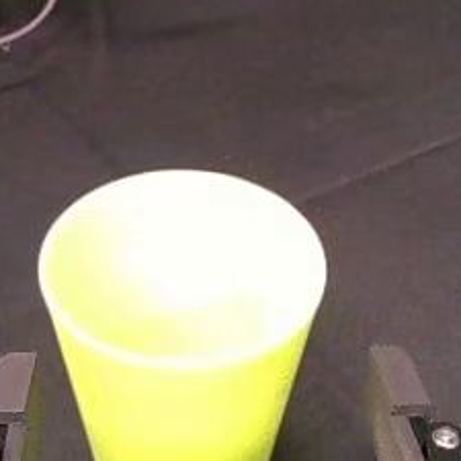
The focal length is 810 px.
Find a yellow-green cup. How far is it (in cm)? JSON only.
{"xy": [181, 279], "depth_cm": 21.5}
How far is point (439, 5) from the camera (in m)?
0.479
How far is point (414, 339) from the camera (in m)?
0.266
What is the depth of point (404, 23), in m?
0.459
